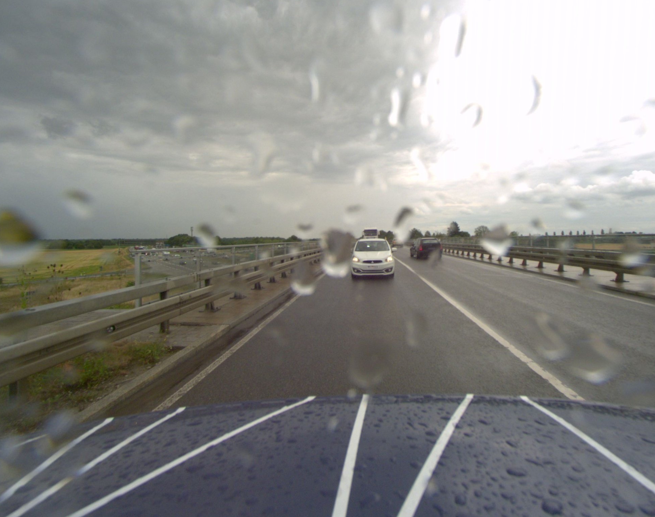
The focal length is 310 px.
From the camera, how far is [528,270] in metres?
11.5

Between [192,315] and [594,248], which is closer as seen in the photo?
[192,315]

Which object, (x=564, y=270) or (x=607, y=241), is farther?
(x=607, y=241)

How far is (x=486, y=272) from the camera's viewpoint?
477 inches

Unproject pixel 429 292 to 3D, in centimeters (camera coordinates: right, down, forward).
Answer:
(293, 98, 854)

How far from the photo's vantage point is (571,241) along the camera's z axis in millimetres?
14113

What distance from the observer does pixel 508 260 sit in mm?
16141

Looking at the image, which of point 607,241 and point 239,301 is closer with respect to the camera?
point 239,301

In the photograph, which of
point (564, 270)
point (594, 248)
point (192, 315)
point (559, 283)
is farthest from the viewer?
point (594, 248)

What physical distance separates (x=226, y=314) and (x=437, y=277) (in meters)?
7.84

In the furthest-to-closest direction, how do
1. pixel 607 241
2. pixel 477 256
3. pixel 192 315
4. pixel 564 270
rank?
pixel 477 256
pixel 607 241
pixel 564 270
pixel 192 315

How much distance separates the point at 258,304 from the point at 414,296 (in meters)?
4.06

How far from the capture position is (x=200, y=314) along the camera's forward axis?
5.69 meters

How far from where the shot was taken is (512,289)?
8.42 meters

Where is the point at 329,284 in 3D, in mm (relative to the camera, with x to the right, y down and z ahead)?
(111, 911, 11116)

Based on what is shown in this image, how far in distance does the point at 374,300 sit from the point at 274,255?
699 cm

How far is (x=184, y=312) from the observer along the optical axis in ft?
17.8

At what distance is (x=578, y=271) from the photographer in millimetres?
10394

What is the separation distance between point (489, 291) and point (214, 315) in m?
7.08

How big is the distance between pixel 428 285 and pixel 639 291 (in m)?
5.32

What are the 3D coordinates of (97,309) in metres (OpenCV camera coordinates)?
(-2.74, 0.60, 4.15)

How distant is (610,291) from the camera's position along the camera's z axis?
277 inches

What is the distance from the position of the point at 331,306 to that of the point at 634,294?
718 centimetres
